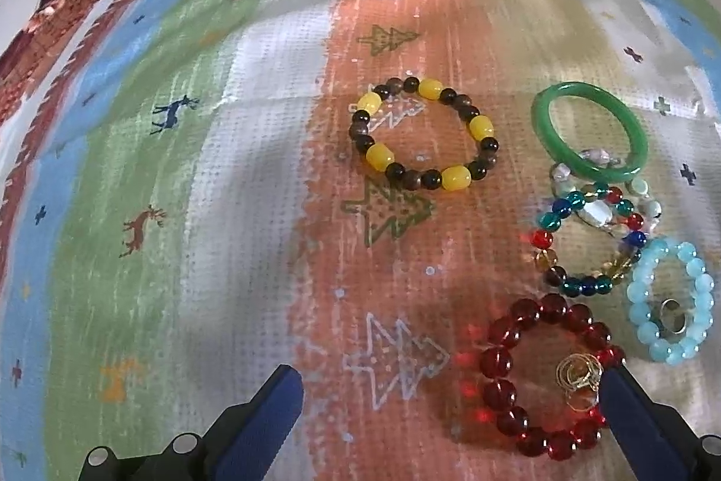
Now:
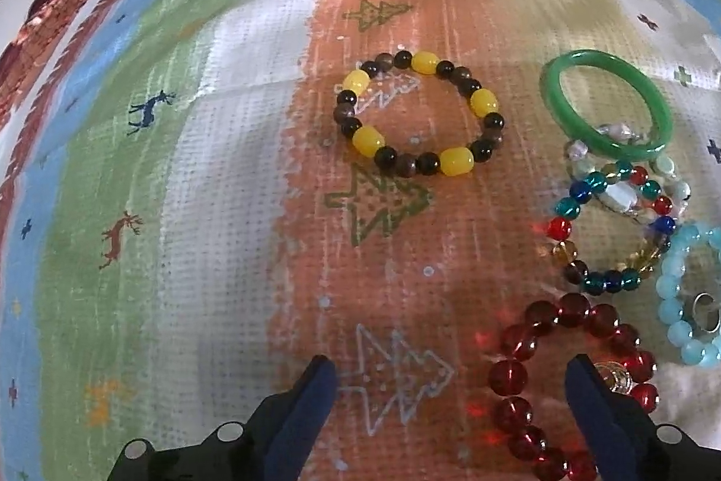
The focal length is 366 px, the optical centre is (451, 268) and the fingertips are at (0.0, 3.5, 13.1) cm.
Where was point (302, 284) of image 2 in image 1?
[320, 277]
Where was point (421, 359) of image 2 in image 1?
[421, 344]
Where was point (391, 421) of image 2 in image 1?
[394, 398]
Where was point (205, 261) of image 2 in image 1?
[230, 254]
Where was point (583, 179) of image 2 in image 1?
[565, 197]
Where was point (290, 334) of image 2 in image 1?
[308, 320]
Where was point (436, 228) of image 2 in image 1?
[437, 234]
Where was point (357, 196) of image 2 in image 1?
[370, 204]
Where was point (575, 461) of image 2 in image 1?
[554, 440]
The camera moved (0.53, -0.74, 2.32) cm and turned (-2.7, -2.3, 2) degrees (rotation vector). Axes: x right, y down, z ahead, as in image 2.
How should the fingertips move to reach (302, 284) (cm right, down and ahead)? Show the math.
In image 1: (320, 277)
Lens distortion: small
With the camera's turn undone = (320, 277) rotated by (2.7, 2.3, -2) degrees = (336, 264)
Parallax in x = 336 - 302 = 34 px
Pixels from centre = 336 - 451 = -115 px
Depth = (focal length · move right - pixels from centre · move ahead) / parallax = (366 · 0.53 - (-115) · 2.32) / 34 = (193.98 - (-266.8)) / 34 = 460.78 / 34 = 13.6 cm
Right of the camera ≈ -5.9 cm
Down from the camera ≈ 0.7 cm
From the fingertips = (right, down, depth) - fingertips = (-5.9, 0.7, 13.6) - (0.0, 3.5, 13.1) = (-5.9, -2.8, 0.5) cm
If I closed now, would that point be between the fingertips? no
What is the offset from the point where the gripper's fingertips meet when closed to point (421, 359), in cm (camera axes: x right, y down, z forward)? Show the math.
In image 1: (421, 344)
Lens distortion: small
With the camera's turn undone = (421, 344) rotated by (2.7, 2.3, -2) degrees = (438, 327)
Parallax in y = 327 - 359 = -32 px
Pixels from centre = 327 - 268 = 59 px
Depth = (focal length · move down - pixels from centre · move ahead) / parallax = (366 · (-0.74) - 59 · 2.32) / (-32) = (-270.84 - 136.88) / (-32) = -407.72 / (-32) = 12.7 cm
Right of the camera = (x - centre x) · depth / focal length = (421 - 451) · 12.7 / 366 = -1.0 cm
Down from the camera = (y - centre y) · depth / focal length = (359 - 268) · 12.7 / 366 = 3.2 cm
From the fingertips = (right, down, depth) - fingertips = (-1.0, 3.2, 12.7) - (0.0, 3.5, 13.1) = (-1.0, -0.3, -0.4) cm
If I closed now, would that point be between the fingertips? yes
